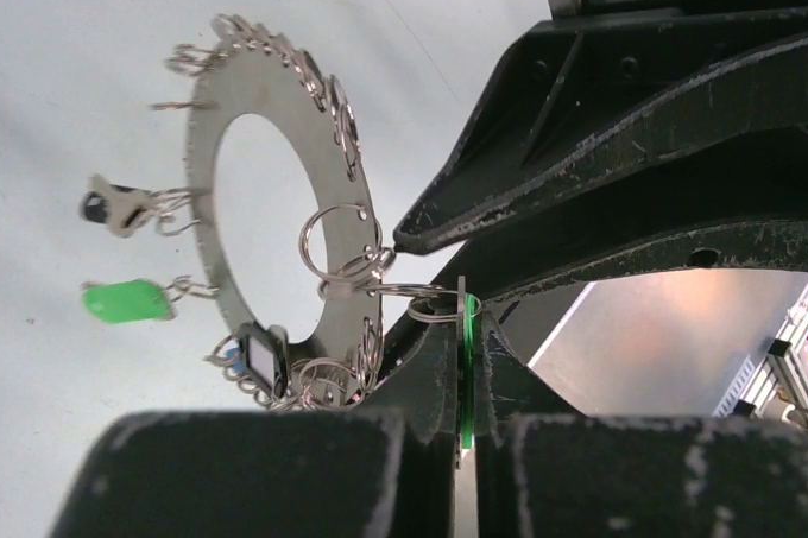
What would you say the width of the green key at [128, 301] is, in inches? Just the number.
1.0
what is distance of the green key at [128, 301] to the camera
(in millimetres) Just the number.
343
